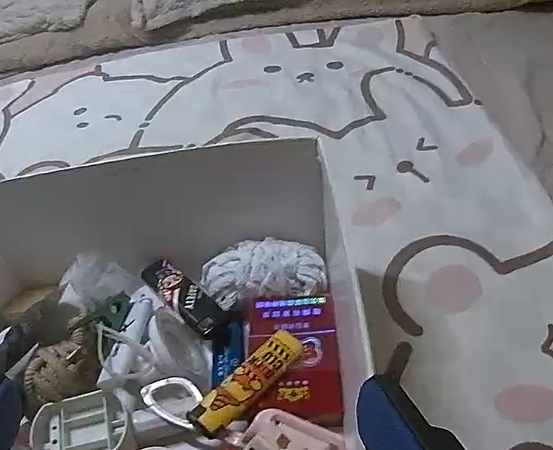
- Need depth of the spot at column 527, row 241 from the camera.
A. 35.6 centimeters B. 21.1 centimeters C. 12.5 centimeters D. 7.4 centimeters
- A
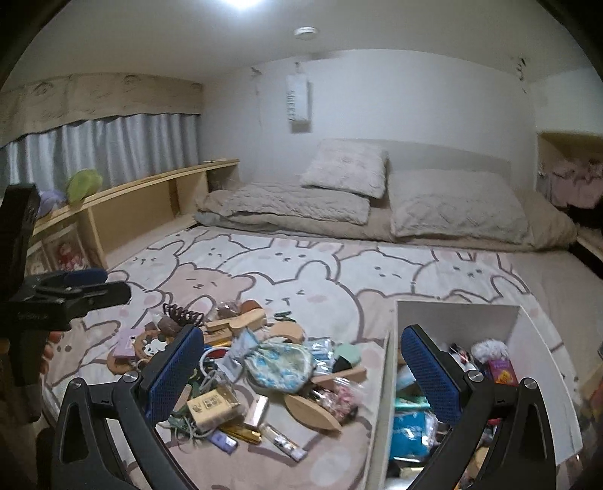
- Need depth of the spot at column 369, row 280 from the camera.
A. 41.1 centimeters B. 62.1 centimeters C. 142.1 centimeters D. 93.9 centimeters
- B
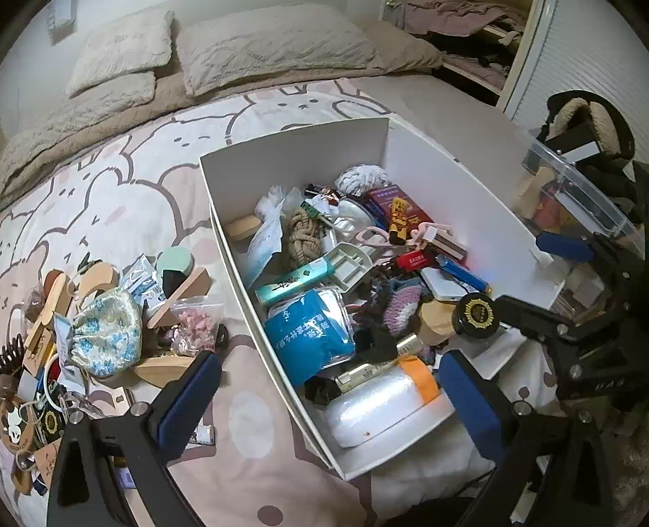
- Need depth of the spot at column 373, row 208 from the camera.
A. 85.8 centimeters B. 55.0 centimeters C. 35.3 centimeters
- C
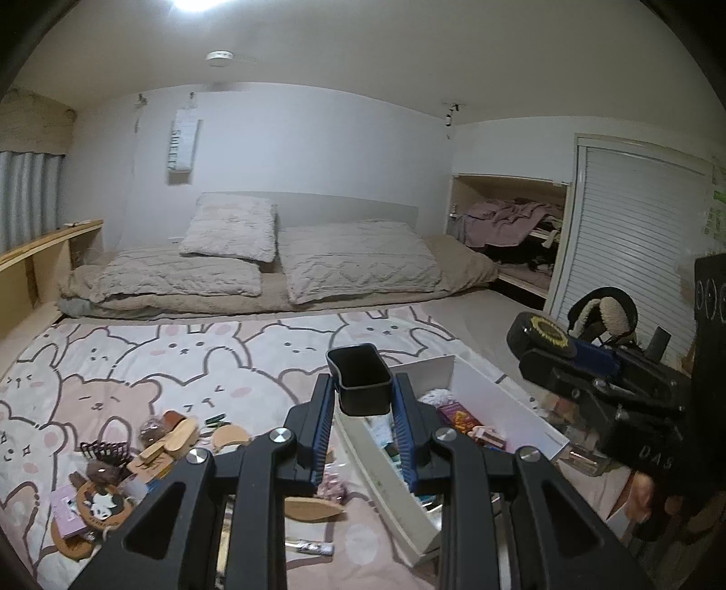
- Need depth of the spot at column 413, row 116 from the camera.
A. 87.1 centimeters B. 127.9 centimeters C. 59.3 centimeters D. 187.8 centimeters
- B
